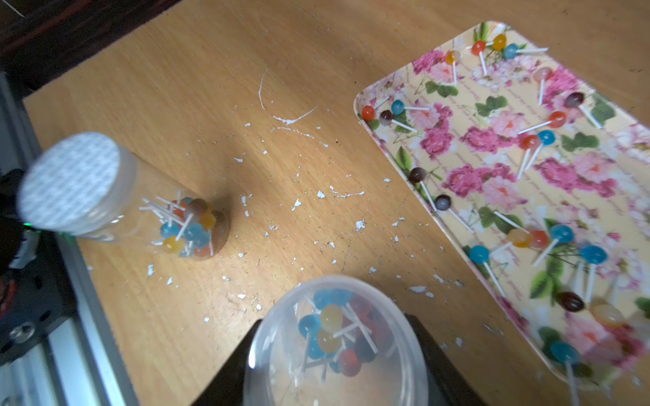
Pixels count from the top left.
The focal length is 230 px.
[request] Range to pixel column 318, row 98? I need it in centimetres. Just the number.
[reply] 27.9
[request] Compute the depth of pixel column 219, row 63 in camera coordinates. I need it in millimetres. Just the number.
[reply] 316
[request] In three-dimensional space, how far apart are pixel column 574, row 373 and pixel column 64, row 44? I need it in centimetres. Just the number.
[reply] 73.9
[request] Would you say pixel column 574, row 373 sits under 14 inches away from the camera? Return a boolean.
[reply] True
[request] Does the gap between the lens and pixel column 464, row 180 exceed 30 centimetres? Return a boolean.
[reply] False
